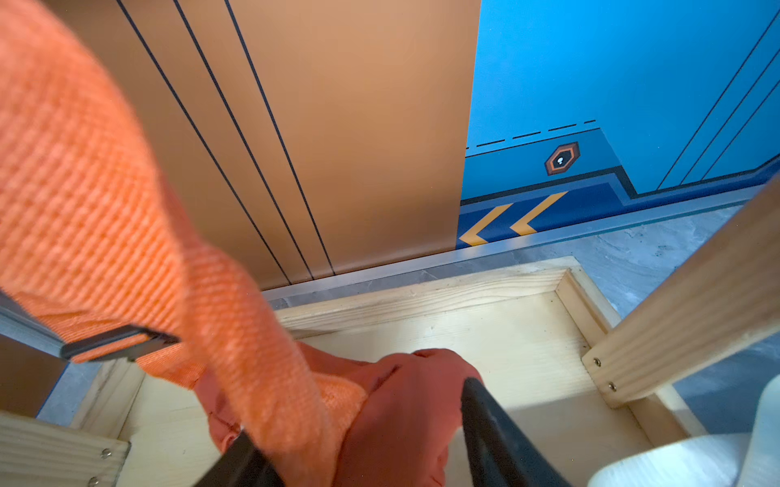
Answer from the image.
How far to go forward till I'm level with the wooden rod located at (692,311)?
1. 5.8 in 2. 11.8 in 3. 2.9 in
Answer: 3
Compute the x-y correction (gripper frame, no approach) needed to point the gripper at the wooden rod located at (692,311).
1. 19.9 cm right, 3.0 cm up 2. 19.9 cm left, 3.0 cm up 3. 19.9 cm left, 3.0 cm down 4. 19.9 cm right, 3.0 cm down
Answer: 4
